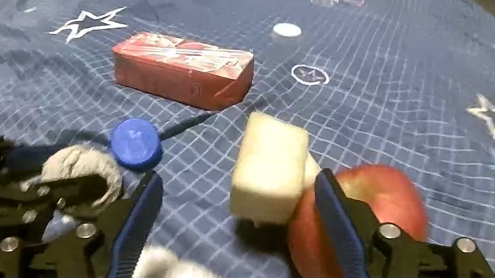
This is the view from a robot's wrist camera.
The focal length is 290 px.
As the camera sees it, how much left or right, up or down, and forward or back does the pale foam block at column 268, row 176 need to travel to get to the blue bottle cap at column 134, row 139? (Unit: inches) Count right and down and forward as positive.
-4, +0, +3
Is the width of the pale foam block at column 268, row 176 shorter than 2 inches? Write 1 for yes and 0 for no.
1
